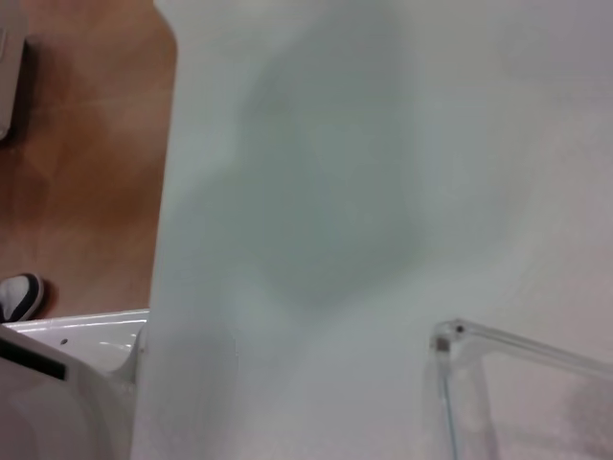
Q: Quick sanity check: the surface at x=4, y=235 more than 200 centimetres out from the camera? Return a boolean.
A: False
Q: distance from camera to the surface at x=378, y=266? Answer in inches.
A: 10.0 inches
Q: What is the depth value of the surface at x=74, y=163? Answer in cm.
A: 114.5 centimetres
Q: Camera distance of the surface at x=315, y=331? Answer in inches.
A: 9.7 inches
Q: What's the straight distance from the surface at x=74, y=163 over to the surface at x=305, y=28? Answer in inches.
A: 37.8 inches
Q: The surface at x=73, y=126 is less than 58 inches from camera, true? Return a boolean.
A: True
